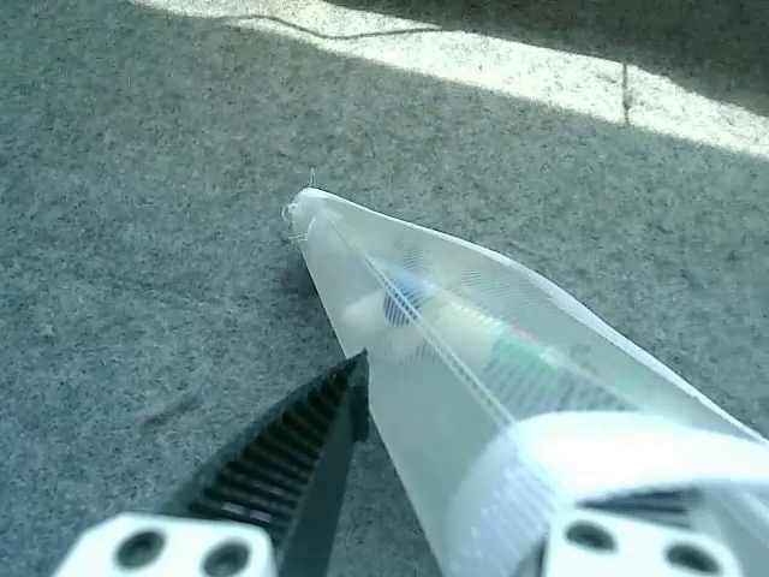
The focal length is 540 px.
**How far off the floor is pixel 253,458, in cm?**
17.6

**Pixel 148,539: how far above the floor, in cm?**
19.6

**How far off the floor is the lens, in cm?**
27.8

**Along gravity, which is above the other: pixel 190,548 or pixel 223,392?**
pixel 190,548

